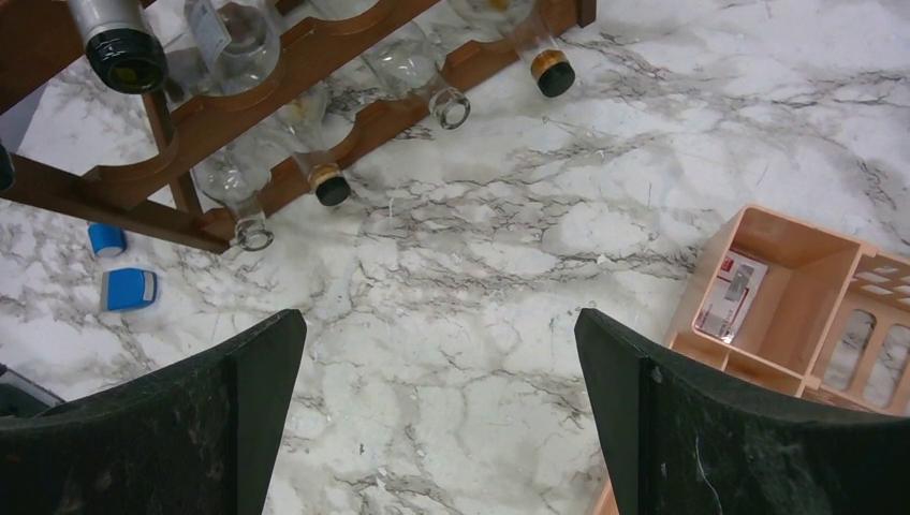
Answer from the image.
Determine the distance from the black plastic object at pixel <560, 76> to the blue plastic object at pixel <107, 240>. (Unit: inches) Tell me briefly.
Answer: Somewhere around 19.3 in.
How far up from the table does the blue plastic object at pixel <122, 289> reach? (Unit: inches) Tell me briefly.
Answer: Its top is 0.9 in up.
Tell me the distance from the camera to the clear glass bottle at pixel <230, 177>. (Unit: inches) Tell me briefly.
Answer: I'd estimate 16.5 in.
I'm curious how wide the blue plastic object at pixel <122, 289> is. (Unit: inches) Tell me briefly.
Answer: Something like 2.1 in.
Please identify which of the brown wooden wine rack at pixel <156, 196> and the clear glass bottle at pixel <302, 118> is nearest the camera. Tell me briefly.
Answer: The clear glass bottle sits closer.
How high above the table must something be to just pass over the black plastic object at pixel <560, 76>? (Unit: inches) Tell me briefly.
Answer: It reaches 2.3 in.
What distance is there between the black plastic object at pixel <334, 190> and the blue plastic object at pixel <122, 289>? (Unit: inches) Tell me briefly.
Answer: Roughly 10.7 in in a straight line.
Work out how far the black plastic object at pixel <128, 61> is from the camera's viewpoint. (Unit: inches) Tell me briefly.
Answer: Looks like 7.7 in.
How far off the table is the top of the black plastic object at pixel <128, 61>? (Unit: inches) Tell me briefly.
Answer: Its top is 10.3 in up.
